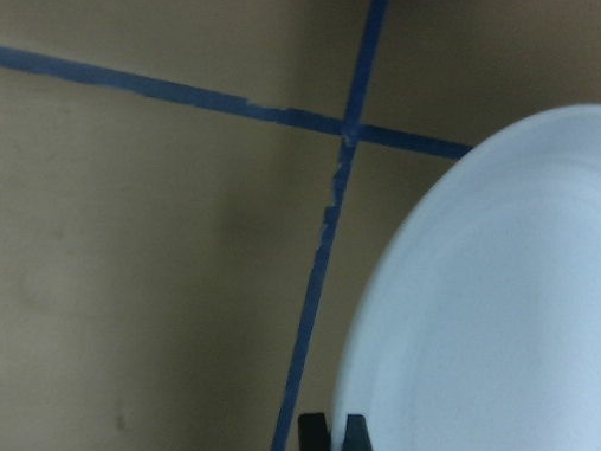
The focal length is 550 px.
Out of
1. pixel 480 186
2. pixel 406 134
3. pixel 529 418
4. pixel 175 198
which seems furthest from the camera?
pixel 406 134

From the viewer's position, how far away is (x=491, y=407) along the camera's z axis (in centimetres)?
20.4

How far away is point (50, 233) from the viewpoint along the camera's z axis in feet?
0.974

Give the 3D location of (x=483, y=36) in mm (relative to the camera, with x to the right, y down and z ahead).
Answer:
(109, -113, 337)

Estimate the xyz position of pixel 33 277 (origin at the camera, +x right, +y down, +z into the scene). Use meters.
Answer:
(-0.148, 0.029, 0.299)

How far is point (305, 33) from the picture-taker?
309mm

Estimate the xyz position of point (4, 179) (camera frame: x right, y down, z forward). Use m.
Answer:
(-0.155, -0.024, 0.286)

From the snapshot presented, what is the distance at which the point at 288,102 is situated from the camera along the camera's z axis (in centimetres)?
31.5

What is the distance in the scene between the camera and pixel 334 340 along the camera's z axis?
0.355 metres

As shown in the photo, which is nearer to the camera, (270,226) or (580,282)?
(580,282)

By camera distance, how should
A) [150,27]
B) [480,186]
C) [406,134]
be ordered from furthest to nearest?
[406,134], [150,27], [480,186]

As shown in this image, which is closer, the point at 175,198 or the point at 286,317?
the point at 175,198

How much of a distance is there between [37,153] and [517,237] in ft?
0.779

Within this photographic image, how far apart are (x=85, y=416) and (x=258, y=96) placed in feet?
0.704

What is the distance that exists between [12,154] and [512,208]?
244mm

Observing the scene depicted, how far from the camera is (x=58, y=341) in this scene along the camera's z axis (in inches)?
12.19

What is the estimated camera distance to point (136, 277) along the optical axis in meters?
0.314

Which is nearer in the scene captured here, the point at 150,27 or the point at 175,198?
the point at 150,27

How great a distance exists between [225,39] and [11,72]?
0.361ft

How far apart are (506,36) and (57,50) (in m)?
0.257

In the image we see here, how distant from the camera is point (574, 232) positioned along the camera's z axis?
20.6cm

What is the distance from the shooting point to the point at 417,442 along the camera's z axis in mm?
195

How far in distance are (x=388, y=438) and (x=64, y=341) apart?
0.677 feet
